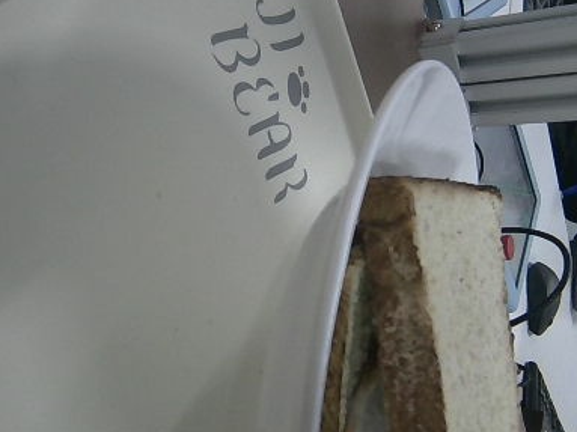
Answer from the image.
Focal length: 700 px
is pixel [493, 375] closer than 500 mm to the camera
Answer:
yes
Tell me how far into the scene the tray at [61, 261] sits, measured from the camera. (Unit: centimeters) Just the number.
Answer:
19.9
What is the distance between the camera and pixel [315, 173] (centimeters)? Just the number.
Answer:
32.3
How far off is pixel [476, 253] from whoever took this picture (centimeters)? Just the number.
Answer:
21.5
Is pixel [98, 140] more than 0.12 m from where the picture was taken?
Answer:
yes
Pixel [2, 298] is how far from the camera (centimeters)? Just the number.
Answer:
18.2
